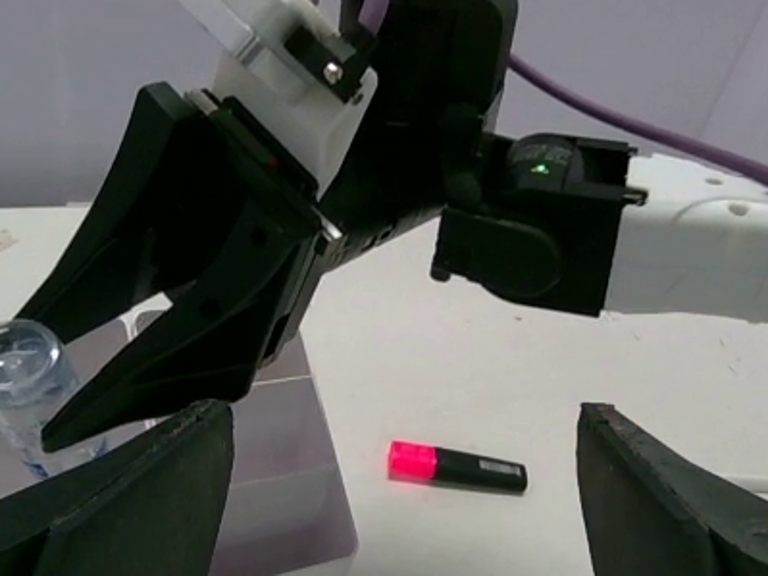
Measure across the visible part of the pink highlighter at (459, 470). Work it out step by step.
Actual size ≈ 10.5 cm
Endpoints: (390, 459), (526, 481)
Size in the image = sqrt((526 - 390)^2 + (481 - 459)^2) = 138 px
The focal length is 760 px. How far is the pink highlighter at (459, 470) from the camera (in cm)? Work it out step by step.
Distance from the camera = focal length * actual size / size in the image = 760 * 10.5 / 138 = 57.8 cm
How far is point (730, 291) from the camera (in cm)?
31.6
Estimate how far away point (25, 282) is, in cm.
61.2
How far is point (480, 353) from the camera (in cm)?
68.8
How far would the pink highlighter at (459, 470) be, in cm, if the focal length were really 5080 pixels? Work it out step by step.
Distance from the camera = focal length * actual size / size in the image = 5080 * 10.5 / 138 = 386.5 cm
